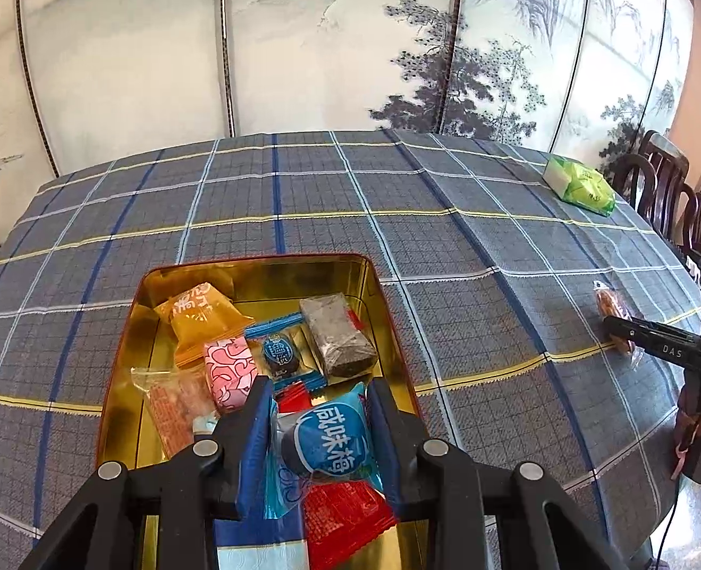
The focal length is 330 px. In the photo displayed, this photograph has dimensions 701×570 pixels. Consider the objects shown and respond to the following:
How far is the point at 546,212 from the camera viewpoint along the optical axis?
444mm

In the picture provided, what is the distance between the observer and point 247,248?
31.4cm

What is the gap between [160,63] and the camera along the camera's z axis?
0.487m

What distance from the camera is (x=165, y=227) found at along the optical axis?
333 mm

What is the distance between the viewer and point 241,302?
0.263 m

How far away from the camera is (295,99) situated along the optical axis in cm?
63.9

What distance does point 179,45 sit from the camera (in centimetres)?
47.4

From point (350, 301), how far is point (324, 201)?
0.165 meters

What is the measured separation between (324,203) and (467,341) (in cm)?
22.8

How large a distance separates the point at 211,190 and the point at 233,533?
1.283ft

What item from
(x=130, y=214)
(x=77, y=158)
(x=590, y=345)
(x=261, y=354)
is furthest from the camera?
(x=77, y=158)

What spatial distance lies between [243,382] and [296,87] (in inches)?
25.86

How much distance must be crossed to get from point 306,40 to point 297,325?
62.5 cm

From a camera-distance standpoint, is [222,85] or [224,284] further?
[222,85]

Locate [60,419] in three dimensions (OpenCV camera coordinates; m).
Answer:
(-0.225, 0.103, 0.163)

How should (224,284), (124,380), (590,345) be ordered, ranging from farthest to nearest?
1. (590,345)
2. (224,284)
3. (124,380)

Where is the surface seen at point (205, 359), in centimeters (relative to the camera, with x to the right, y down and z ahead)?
(-9.5, 4.9, 19.7)

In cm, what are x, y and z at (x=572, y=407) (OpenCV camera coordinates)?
(19.4, 10.0, 21.9)

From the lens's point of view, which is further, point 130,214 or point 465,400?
point 130,214

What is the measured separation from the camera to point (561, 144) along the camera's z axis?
2.901 ft

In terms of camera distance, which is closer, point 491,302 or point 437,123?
point 491,302

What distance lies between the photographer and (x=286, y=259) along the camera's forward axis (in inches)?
9.36

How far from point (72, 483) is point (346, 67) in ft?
2.619
